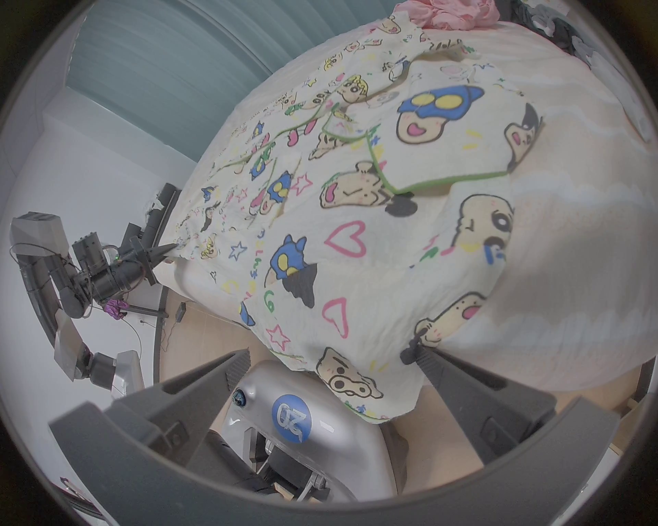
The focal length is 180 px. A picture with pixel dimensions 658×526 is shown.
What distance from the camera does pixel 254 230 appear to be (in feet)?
0.55

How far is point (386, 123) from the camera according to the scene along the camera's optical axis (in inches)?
3.54

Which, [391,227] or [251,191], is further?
[251,191]

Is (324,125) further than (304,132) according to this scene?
No

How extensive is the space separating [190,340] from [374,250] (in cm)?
164.8

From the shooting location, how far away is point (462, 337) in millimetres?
66

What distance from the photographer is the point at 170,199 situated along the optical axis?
1.66m

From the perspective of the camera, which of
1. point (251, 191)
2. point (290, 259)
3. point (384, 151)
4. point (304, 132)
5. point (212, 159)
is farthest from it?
point (212, 159)

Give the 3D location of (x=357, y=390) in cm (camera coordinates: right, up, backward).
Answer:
(2.0, -8.7, -10.5)

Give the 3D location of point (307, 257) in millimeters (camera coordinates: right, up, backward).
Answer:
(-13, 3, -108)

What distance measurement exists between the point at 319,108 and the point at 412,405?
0.30 m

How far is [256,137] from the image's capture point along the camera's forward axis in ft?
0.92

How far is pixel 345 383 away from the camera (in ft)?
0.36

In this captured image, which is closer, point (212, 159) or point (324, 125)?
point (324, 125)

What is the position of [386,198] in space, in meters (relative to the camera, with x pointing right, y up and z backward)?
(0.032, 0.036, -0.092)

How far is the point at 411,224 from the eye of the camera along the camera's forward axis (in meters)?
0.09

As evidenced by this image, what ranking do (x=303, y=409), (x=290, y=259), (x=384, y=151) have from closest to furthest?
(x=384, y=151)
(x=290, y=259)
(x=303, y=409)

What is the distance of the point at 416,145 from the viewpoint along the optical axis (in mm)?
77

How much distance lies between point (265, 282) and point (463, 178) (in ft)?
0.48

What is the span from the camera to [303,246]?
0.11 meters

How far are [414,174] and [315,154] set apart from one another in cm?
9.9

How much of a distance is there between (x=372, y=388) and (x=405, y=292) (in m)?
0.07

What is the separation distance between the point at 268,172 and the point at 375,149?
0.448 ft
